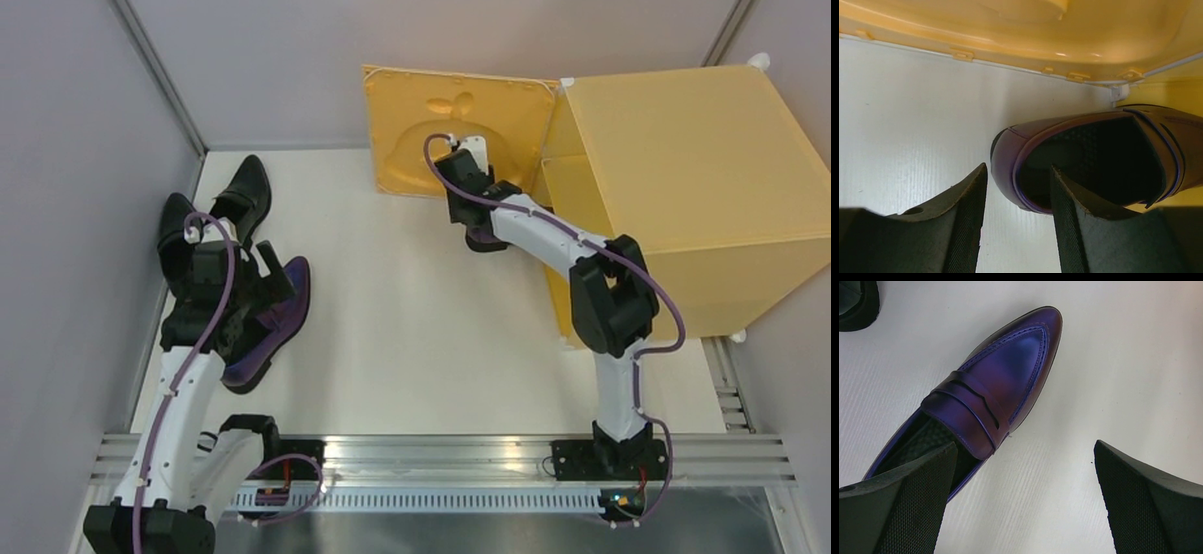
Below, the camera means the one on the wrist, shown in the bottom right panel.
What's the camera's distance to point (x=1164, y=547)? [m]
0.073
What distance separates point (x=1202, y=440) from the camera? [m]
0.375
From this vantage point, how far off is point (x=1152, y=519)? [m]
0.077
Does point (x=1125, y=311) appear closer to the camera than the shoe near (x=993, y=394) in this picture?
No.
Compute the norm of the vector from the shoe near (x=993, y=394) to point (x=1164, y=547). [m]
0.185
Find the distance between point (x=989, y=472) and the camera. [m]
0.303
How far back from the lens is point (x=851, y=340)? [m]
0.261
Quick sanity check: point (x=999, y=451) more than 0.7 m out from the camera?
No.
